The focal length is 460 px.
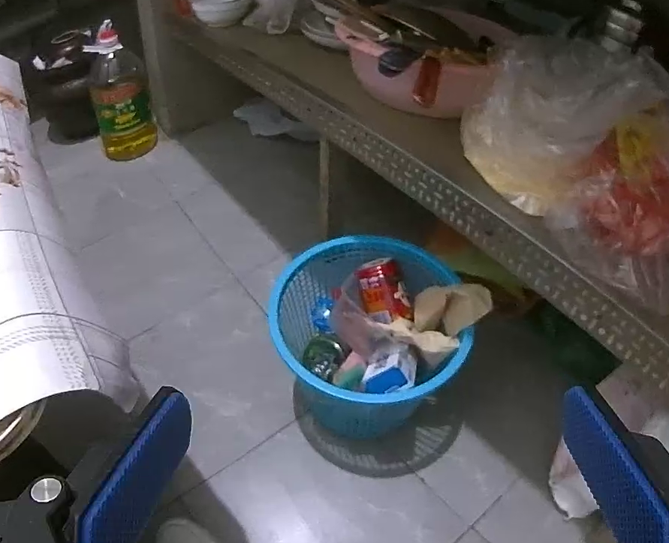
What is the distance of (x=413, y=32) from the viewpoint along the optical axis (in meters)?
0.533

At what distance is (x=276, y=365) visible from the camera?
73.1cm

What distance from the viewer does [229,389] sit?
0.698 meters

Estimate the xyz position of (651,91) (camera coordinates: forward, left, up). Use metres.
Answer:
(0.295, -0.258, 0.150)

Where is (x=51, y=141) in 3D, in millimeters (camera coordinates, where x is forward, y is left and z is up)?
(1183, 874, 388)

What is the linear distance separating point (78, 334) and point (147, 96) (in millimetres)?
1020

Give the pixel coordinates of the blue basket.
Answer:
(291,313)

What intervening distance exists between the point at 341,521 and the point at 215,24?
0.906m

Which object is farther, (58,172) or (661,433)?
(58,172)

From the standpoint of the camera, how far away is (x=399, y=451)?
0.632 meters

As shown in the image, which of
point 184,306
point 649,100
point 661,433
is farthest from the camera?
point 184,306

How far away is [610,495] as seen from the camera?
76mm

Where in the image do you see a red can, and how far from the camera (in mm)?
(383, 287), 583 mm

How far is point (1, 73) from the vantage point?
0.535 metres

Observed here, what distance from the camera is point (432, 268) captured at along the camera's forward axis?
59.6 cm

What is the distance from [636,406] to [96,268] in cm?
97.5

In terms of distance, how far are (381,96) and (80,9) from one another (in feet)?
4.080

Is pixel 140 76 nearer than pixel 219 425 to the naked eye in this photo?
No

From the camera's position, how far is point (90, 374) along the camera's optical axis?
0.218 m
